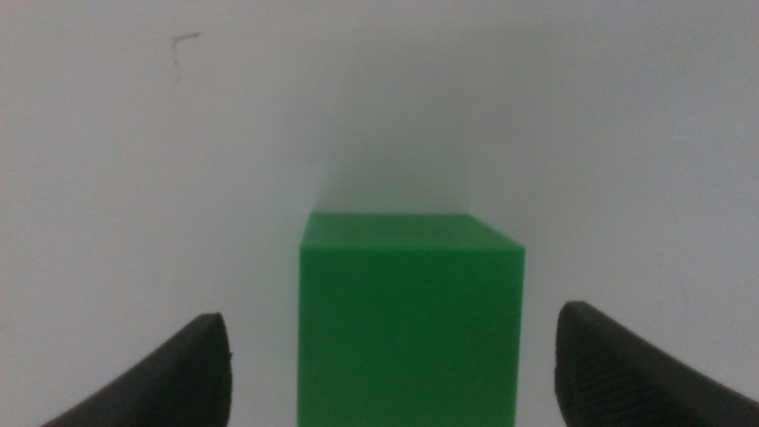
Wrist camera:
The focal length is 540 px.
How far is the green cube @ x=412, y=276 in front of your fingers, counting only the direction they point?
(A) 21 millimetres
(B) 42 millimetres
A
